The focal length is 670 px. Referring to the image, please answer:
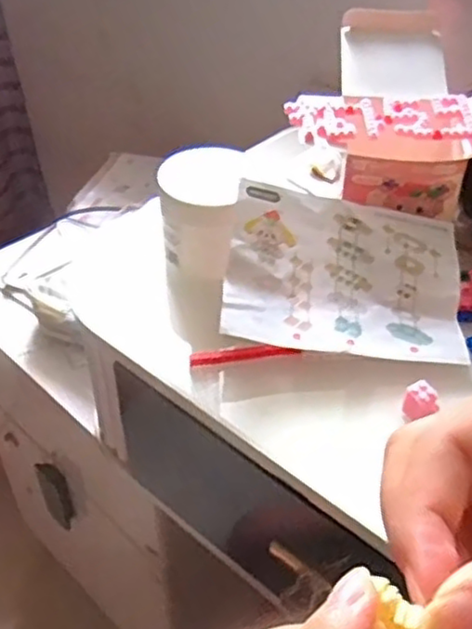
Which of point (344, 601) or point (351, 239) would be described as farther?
point (351, 239)

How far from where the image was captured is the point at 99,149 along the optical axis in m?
1.21

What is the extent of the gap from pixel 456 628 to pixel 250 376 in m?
0.31

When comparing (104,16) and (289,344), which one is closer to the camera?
(289,344)

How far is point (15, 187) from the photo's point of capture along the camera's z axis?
4.560 ft

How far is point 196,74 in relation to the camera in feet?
3.21

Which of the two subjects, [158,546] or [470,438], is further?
[158,546]

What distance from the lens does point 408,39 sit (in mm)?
573

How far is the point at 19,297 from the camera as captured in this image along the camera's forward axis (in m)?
0.76

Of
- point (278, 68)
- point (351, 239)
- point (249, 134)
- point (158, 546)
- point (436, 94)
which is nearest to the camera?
point (351, 239)

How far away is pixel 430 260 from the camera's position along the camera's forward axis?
47.8cm

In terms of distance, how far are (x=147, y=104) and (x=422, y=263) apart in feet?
2.35

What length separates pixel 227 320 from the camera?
0.43 m

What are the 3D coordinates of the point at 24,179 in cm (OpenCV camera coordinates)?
(-42.9, -27.7, 139.4)

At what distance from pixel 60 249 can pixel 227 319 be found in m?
0.43

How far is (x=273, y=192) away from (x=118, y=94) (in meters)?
0.71

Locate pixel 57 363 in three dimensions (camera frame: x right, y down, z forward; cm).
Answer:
(-17.9, 4.8, 70.1)

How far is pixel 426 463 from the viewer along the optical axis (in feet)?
0.58

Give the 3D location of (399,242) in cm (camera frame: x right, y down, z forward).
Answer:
(12.0, -5.3, 48.2)

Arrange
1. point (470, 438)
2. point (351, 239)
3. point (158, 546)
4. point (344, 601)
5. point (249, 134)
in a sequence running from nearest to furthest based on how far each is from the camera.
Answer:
point (344, 601)
point (470, 438)
point (351, 239)
point (158, 546)
point (249, 134)

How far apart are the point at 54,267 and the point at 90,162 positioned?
1.741 ft

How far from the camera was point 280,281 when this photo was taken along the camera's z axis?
46.2 cm

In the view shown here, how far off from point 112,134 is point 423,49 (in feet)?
2.32
